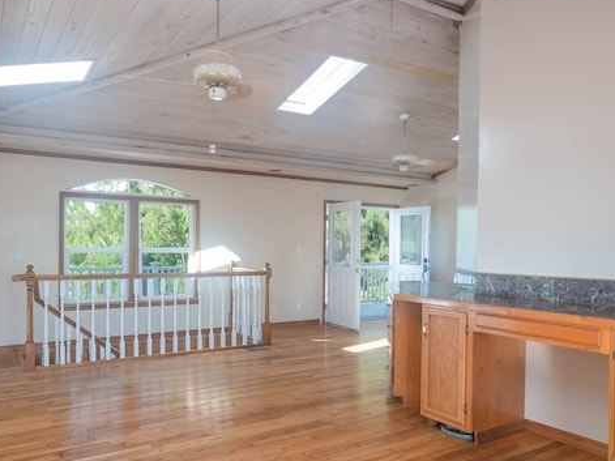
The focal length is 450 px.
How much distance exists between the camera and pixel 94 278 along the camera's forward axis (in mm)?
4614

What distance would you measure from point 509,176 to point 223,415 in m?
2.67

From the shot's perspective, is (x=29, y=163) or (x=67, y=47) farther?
(x=29, y=163)

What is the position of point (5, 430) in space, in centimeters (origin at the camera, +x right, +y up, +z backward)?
(-205, -136, -289)

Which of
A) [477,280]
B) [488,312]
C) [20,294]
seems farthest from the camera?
[20,294]

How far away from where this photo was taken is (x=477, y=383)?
118 inches

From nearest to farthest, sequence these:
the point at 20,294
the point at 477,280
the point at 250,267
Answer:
the point at 477,280 < the point at 20,294 < the point at 250,267

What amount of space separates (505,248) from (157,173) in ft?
14.7

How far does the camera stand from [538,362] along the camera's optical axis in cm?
322

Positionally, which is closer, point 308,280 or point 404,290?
point 404,290

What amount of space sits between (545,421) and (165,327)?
4.56 m

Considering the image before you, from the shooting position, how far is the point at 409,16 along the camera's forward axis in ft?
12.2

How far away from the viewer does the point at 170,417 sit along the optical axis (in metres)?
3.25

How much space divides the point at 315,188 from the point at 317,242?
89cm

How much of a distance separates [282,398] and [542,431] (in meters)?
1.86

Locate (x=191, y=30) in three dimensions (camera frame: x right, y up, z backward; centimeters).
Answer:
(-89, 151, -341)

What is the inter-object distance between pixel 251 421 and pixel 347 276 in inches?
164

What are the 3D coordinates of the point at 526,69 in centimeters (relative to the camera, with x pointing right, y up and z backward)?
(146, 108, -325)

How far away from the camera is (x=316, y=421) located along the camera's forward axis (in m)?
3.30

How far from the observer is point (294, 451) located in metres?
2.79

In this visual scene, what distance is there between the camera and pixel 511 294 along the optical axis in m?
3.27

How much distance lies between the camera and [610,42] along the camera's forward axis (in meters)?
2.95

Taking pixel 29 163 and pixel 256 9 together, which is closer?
pixel 256 9
